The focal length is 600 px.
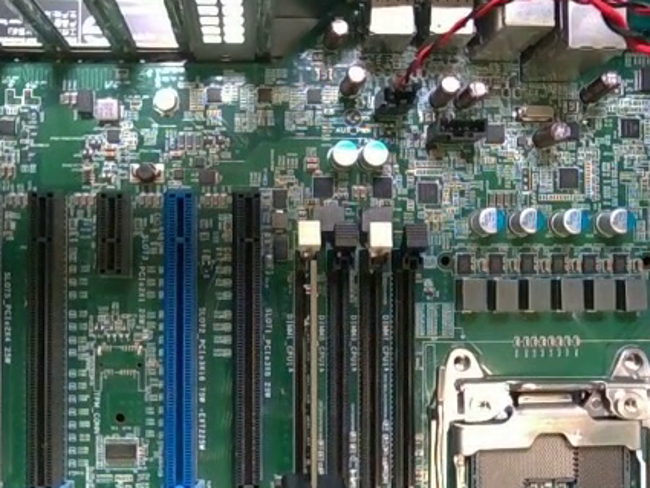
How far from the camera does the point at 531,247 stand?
0.656 feet

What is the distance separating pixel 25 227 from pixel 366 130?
11.2 centimetres

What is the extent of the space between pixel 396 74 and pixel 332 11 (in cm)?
2.8

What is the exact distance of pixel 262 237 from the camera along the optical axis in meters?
0.189

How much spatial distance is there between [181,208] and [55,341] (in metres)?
0.057

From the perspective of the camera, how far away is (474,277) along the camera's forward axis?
0.197 m

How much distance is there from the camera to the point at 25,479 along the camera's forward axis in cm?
17.3

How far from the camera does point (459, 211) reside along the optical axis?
0.198m

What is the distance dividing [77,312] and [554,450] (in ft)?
0.514

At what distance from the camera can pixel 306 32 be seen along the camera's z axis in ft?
0.639

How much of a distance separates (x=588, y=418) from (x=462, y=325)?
0.161 feet

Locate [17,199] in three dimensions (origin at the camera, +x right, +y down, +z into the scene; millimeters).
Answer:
(-96, -14, 181)

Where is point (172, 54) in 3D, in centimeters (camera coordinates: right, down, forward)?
(-4.8, -5.9, 18.5)

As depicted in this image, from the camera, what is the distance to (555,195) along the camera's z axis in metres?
0.202

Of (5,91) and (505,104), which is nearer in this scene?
(5,91)

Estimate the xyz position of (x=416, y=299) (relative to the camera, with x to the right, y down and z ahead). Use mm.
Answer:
(29, 18, 194)

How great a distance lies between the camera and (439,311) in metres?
0.195

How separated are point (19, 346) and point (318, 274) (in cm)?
9.6

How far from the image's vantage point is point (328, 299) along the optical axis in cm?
19.0
